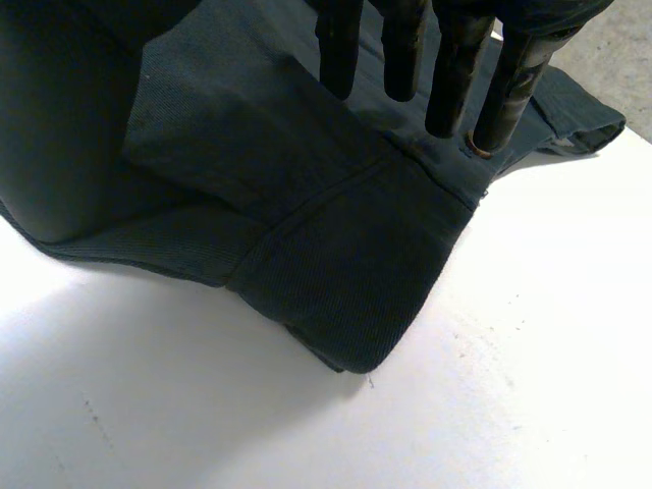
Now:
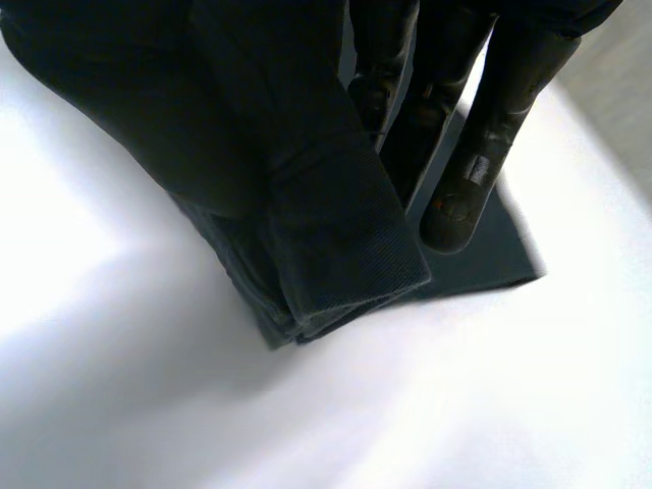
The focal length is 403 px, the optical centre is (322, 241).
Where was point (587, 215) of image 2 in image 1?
[627, 165]
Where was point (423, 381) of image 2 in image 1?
[535, 409]
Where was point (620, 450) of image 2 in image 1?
out of view
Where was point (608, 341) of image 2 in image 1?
out of view
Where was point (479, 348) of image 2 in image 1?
[597, 334]
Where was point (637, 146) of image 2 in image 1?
[643, 96]
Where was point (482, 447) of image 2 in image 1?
out of view
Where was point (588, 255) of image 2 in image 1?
out of view
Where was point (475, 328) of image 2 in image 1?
[575, 302]
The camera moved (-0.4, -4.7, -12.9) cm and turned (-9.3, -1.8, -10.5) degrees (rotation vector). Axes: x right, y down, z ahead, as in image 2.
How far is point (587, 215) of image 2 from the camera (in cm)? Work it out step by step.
Same point in image 1: (627, 165)
Lens distortion: small
Without the rotation = (627, 165) rotated by (9.3, 1.8, 10.5) degrees = (674, 155)
Shift in x = 674 - 587 = 87 px
Pixels from centre = 674 - 322 = 352 px
Depth = (focal length · move right - pixels from centre · move ahead) / shift = (403 · (-0.4) - 352 · (-12.9)) / 87 = (-161.2 - (-4540.8)) / 87 = 4379.6 / 87 = 50.3 cm
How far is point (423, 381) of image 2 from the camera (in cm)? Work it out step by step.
Same point in image 1: (535, 409)
Lens distortion: small
Without the rotation = (535, 409) rotated by (9.3, 1.8, 10.5) degrees = (511, 373)
Shift in x = 511 - 423 = 88 px
Pixels from centre = 511 - 322 = 189 px
Depth = (focal length · move right - pixels from centre · move ahead) / shift = (403 · (-0.4) - 189 · (-12.9)) / 88 = (-161.2 - (-2438.1)) / 88 = 2276.9 / 88 = 25.9 cm
